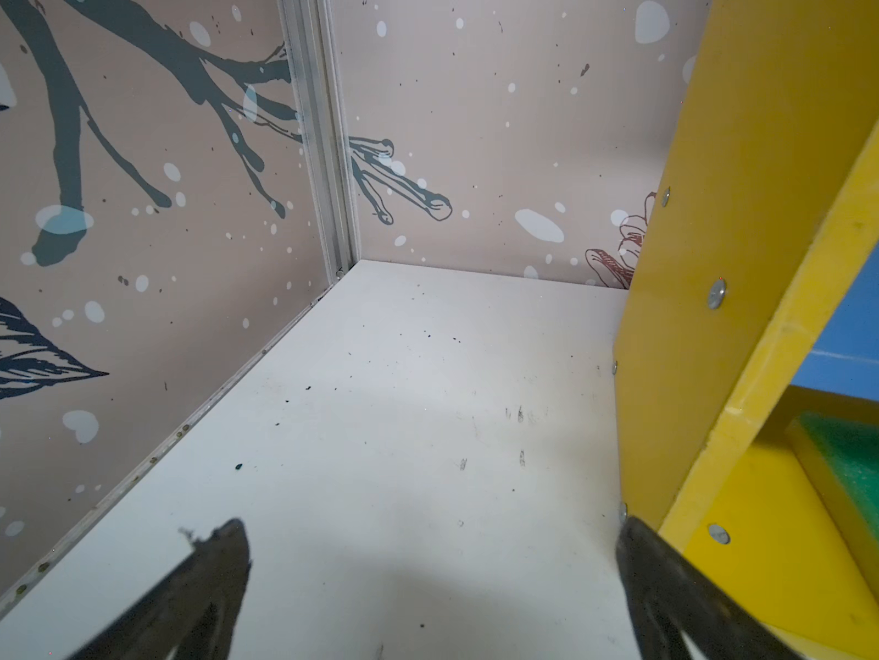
the sponge seen at column 866, row 466 ahead of fingertips along the gripper's axis - 82 mm
the sponge seen at column 866, row 466 left-right relation to gripper - right
